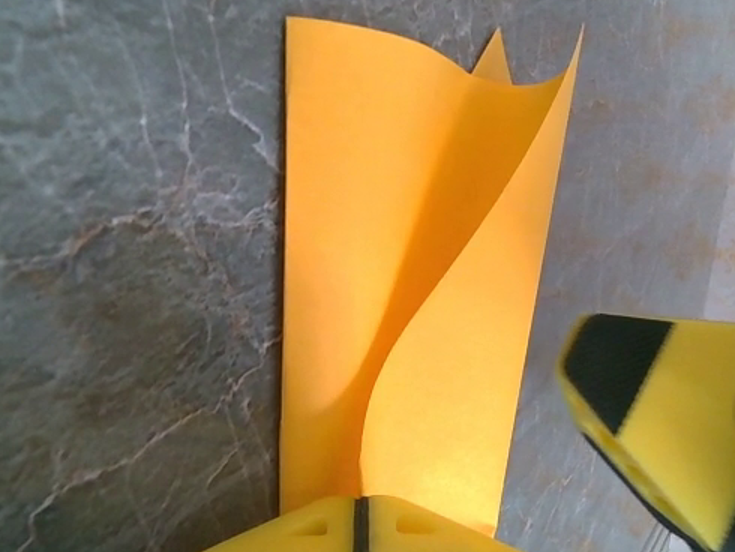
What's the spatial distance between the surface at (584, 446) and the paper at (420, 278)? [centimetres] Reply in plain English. My estimate is 17.7 centimeters.
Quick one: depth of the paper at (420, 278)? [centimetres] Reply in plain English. Its depth is about 10.8 centimeters.
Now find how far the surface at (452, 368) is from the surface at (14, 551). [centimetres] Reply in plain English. About 8.1 centimeters, straight-line.
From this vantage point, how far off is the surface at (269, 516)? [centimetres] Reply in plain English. About 9.0 centimeters from the camera.
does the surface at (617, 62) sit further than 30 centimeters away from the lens No
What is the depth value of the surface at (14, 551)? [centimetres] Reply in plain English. Its depth is about 5.8 centimeters.
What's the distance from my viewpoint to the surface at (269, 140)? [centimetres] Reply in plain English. Depth: 8.0 centimeters.
